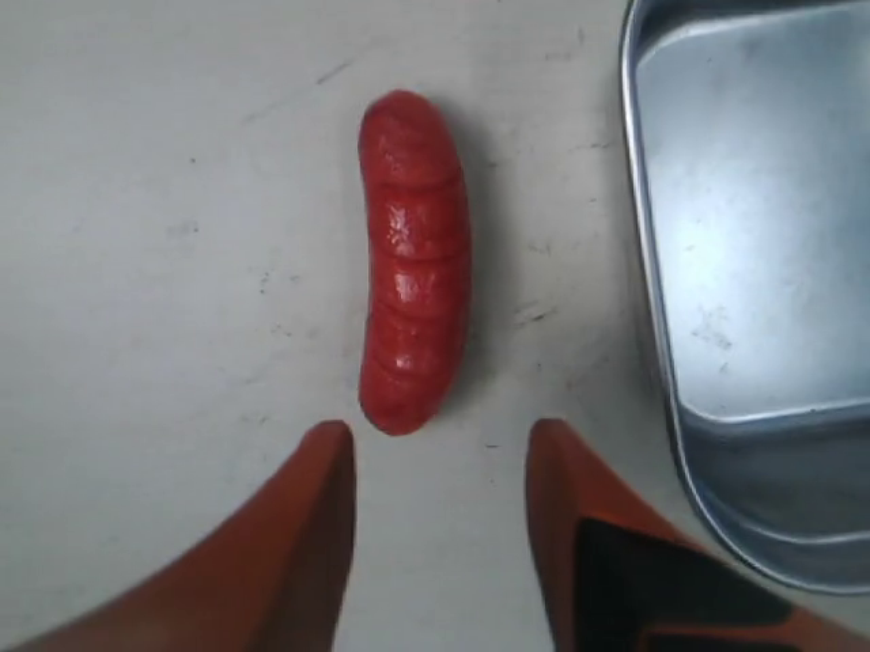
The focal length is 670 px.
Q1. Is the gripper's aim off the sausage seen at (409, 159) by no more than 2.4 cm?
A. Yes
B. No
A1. B.

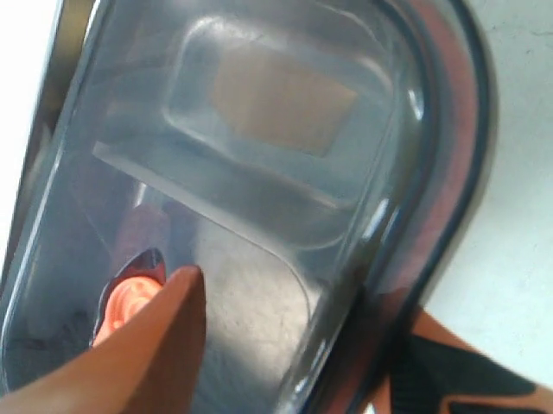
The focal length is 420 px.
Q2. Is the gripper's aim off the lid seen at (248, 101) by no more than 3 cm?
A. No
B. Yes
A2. A.

